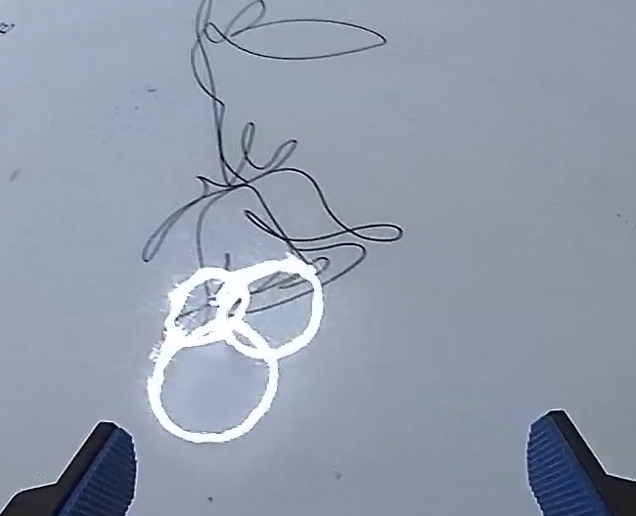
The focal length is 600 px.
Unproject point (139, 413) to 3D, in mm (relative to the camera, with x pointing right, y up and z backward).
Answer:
(-62, -54, -198)

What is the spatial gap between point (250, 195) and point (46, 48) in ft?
0.765

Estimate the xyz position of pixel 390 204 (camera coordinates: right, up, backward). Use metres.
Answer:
(0.027, 0.020, -0.224)

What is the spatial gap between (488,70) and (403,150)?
0.061 meters

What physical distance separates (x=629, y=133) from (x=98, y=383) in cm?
23.0

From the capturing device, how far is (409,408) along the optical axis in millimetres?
179

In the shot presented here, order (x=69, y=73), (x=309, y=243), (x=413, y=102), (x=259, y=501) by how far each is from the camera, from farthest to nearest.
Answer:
(x=69, y=73) → (x=413, y=102) → (x=309, y=243) → (x=259, y=501)

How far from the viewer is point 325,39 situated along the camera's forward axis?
29.2cm

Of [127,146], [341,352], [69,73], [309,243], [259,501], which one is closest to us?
[259,501]

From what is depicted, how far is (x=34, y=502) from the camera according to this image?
3.29 inches

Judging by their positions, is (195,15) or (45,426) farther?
(195,15)

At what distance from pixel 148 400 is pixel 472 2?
24.5 cm

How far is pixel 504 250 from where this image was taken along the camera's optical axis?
20.2cm

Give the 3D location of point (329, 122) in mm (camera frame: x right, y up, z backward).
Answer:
(5, 59, -256)

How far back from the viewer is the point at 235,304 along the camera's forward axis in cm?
21.5

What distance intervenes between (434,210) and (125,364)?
0.417ft

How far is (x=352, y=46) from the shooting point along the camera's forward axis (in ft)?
0.931

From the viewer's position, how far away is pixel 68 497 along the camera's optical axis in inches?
3.36

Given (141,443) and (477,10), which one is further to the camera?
(477,10)

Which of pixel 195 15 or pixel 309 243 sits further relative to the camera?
pixel 195 15

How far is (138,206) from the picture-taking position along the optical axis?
25.4cm

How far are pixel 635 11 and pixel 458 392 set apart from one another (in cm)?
22.2

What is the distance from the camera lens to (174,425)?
0.193 meters
